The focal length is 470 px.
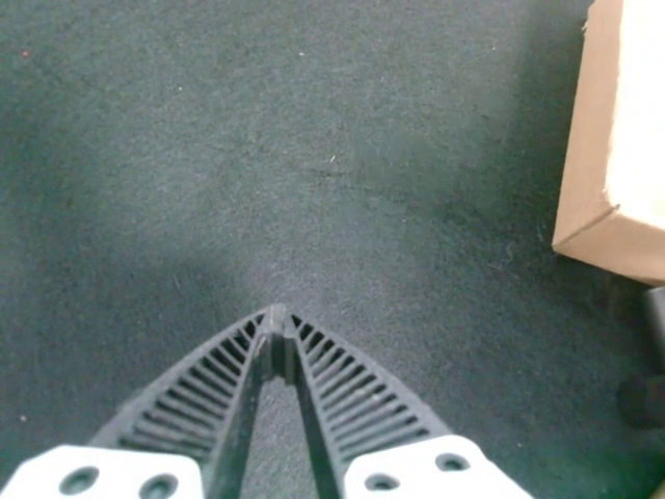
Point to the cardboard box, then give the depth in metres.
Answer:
(613,156), 0.158 metres

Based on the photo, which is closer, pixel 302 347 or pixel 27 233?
pixel 302 347

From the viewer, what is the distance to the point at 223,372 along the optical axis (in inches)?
3.93

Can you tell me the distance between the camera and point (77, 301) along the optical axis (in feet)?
0.542

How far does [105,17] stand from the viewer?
8.46 inches

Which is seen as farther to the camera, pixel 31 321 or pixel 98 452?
pixel 31 321

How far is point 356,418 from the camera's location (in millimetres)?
88

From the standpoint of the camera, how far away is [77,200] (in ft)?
0.590

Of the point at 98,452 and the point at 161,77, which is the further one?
the point at 161,77

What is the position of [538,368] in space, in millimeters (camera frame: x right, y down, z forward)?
(78, 45, 171)

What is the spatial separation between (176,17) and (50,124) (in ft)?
0.247

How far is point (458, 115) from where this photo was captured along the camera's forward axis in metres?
0.212

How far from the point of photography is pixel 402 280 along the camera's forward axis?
179mm

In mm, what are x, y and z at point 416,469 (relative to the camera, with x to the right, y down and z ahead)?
(15, 36, 75)

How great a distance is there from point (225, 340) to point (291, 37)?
0.161 meters

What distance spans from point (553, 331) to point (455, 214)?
5.7 cm

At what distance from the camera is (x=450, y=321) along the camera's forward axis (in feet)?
0.573

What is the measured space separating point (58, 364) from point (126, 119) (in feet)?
0.325
